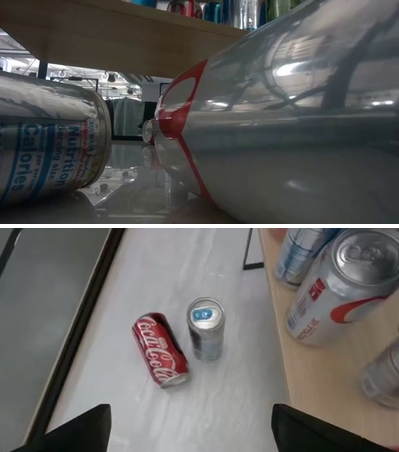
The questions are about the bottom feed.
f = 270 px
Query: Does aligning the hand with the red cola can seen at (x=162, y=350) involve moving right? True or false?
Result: false
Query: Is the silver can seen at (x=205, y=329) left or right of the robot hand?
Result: right
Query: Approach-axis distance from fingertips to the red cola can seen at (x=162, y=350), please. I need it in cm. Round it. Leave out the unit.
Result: 31
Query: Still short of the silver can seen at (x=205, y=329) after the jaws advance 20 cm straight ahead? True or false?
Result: true
